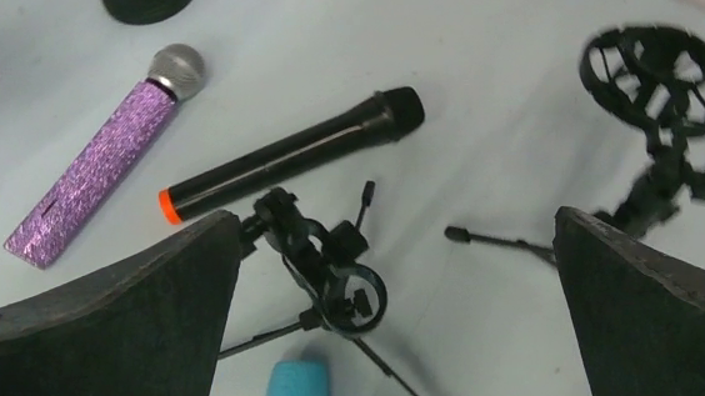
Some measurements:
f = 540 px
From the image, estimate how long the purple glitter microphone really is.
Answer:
23.1 centimeters
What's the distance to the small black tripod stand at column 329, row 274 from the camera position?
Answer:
23.0 centimeters
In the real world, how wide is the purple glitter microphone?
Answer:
4.0 centimeters
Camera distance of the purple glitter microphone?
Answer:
43.7 centimeters
